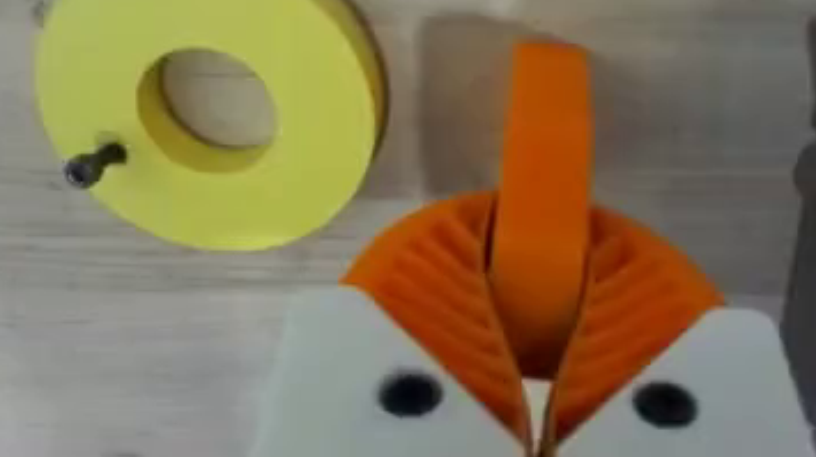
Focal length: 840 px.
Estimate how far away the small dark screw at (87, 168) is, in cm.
21.0
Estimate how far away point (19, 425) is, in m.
0.299
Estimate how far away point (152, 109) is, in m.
0.230
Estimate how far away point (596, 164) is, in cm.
25.4
